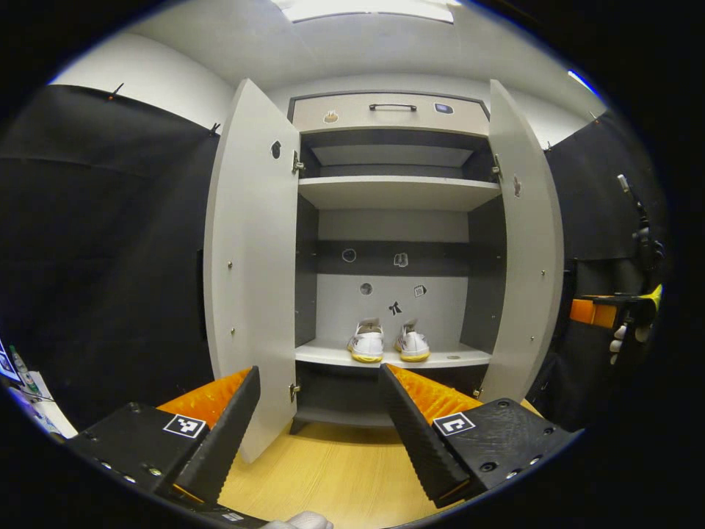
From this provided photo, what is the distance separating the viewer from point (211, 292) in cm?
23.4

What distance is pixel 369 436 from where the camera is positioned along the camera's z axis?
0.508 metres

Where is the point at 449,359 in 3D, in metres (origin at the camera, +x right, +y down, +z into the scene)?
(0.232, 0.249, 0.475)

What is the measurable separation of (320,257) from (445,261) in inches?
15.66

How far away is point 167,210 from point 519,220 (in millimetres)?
1151

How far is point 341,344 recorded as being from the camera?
2.227 feet

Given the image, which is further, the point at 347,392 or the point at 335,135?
the point at 347,392

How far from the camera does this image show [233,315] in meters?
0.276

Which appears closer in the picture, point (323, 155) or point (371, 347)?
point (371, 347)

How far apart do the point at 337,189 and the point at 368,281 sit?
33.9 centimetres

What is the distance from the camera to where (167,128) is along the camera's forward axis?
1.969ft

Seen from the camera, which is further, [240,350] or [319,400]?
[319,400]

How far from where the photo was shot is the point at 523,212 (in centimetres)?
38.5

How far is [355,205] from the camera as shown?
0.680 meters

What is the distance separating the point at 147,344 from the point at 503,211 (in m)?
1.257

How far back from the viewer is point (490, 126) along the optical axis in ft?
1.337

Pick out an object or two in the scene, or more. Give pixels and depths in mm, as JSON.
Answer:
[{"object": "top drawer", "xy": [392, 110], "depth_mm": 450}]

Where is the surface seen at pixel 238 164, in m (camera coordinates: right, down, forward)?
(-0.152, -0.157, 0.265)
